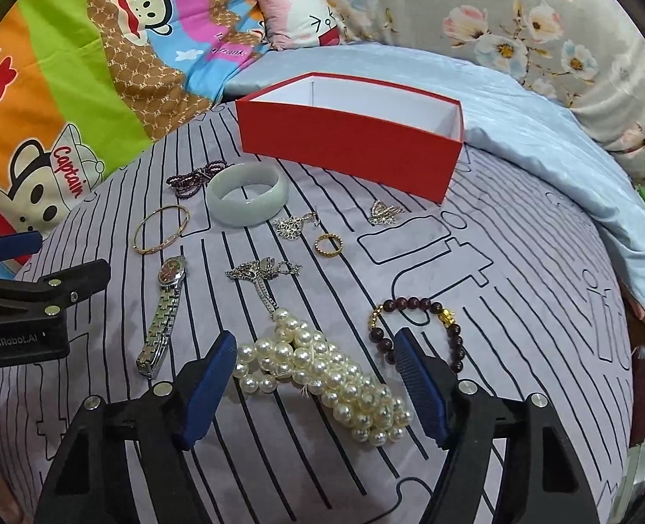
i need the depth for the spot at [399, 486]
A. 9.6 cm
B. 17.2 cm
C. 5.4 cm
A. 9.6 cm
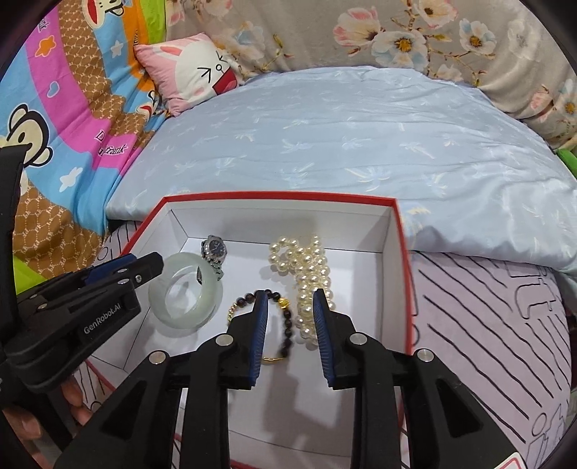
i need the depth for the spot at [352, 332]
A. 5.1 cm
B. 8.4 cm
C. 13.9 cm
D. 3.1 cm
B. 8.4 cm
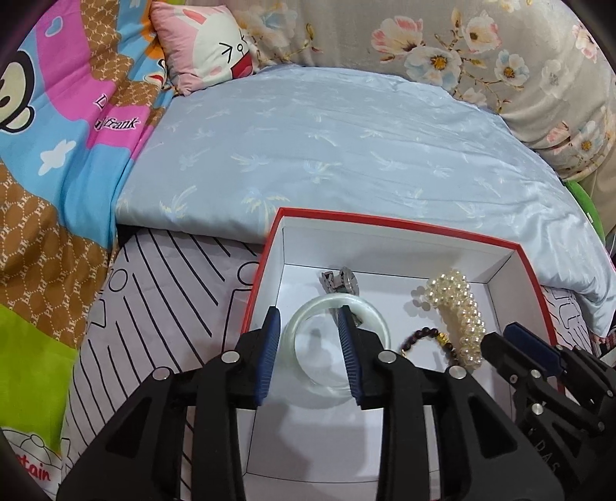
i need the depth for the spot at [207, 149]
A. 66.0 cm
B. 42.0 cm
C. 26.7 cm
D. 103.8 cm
C. 26.7 cm
